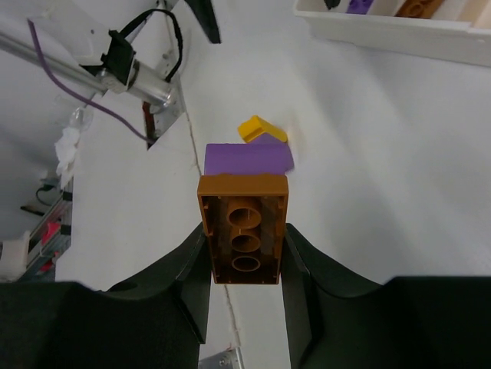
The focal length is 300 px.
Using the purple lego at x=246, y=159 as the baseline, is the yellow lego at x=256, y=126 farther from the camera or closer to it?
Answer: Farther.
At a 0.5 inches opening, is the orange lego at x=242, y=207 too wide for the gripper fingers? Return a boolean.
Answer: True
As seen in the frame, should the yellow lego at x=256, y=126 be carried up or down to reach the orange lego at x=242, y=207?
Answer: Down.
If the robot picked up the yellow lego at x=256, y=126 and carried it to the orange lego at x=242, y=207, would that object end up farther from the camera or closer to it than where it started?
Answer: Closer.
